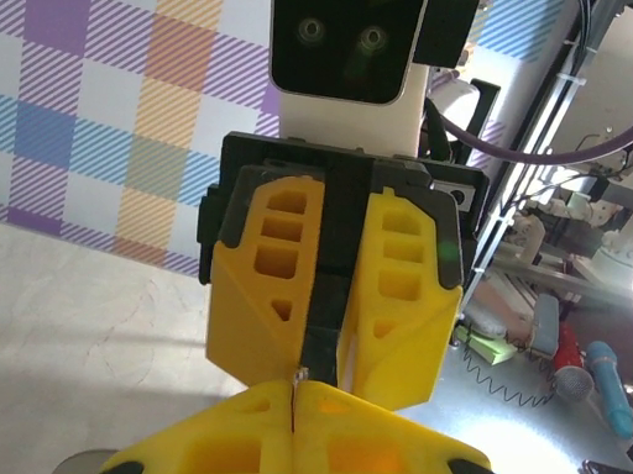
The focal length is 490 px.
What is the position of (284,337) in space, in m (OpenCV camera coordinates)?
(-0.007, 0.022, 0.104)

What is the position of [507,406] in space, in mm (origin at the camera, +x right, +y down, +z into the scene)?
(260, 232, 681)

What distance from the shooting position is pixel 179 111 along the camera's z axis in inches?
27.71

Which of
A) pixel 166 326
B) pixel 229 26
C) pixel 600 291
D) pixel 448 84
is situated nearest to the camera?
pixel 448 84

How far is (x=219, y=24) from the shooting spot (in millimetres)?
658

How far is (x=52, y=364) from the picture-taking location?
484mm

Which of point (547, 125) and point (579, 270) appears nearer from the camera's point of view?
point (547, 125)

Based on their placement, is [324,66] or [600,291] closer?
[324,66]

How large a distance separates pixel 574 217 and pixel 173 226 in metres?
0.938

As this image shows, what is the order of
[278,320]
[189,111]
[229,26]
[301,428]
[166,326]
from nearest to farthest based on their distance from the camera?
[301,428]
[278,320]
[166,326]
[229,26]
[189,111]

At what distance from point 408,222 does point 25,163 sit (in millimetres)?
767

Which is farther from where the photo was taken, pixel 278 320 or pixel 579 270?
pixel 579 270

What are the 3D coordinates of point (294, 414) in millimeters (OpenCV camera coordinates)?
(-4, 28, 78)

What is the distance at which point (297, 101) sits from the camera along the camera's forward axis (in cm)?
17.0

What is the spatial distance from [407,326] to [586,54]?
689mm

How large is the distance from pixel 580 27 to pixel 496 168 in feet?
0.687

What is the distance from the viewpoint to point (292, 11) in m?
0.141

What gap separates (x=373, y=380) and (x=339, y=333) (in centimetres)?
7.6

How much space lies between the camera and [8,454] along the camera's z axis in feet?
1.268

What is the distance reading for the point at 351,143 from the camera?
179 millimetres

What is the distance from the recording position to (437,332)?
0.379ft

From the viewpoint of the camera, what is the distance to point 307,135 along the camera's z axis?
0.586 ft

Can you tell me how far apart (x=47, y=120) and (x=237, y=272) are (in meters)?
0.727
